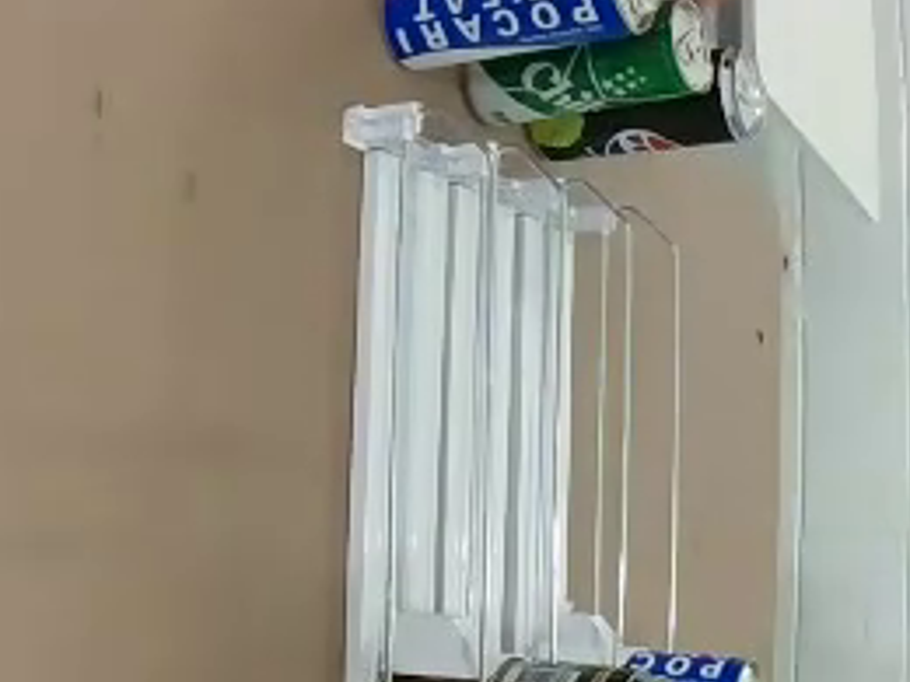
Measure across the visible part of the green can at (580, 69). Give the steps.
Physical span: about 13.9 cm
Edge pixels: (466, 95), (709, 42)
Span in pixels = sqrt((709 - 466)^2 + (95 - 42)^2) = 249 px
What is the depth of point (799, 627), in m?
2.111
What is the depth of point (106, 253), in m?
0.461
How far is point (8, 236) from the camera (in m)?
0.417
